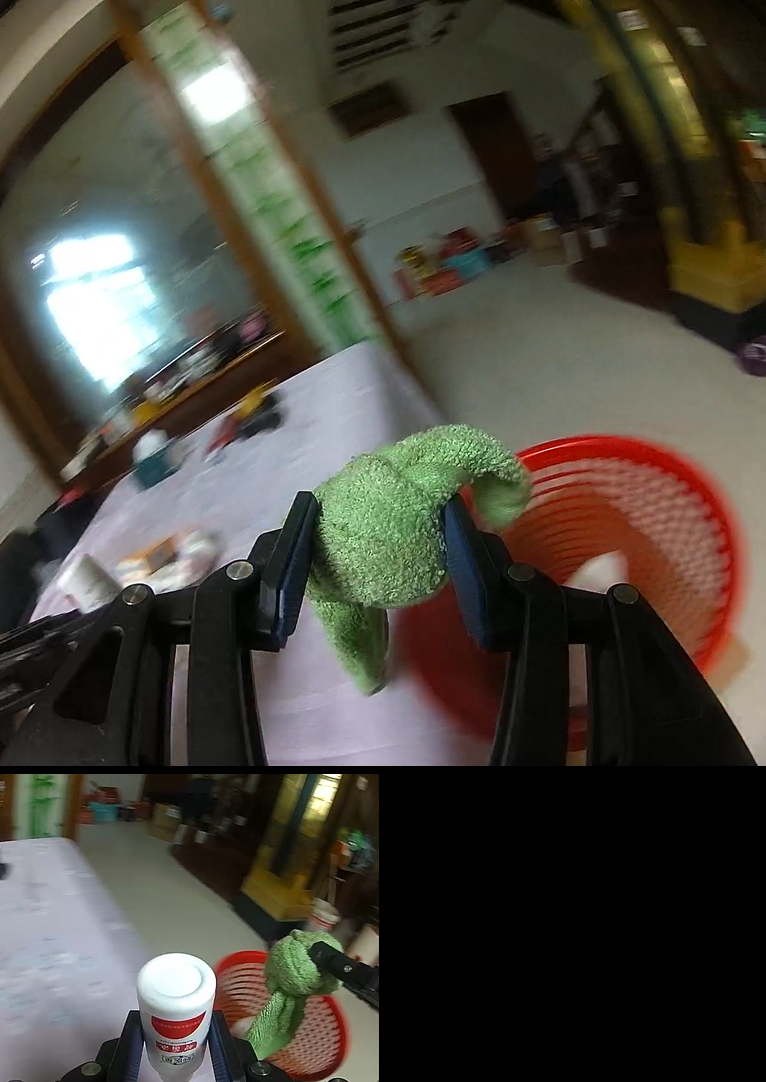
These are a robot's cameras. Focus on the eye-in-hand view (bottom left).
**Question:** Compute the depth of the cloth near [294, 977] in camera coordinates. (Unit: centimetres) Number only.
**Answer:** 19.3

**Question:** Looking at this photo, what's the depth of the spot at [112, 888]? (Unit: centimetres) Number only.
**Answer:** 211.4

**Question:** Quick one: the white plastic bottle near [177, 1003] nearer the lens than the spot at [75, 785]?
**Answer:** Yep

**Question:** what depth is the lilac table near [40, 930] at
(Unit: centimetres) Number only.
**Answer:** 34.1

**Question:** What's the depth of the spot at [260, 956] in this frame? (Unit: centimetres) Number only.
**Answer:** 37.8

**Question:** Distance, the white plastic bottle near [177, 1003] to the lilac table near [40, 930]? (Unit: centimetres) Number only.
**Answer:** 33.0

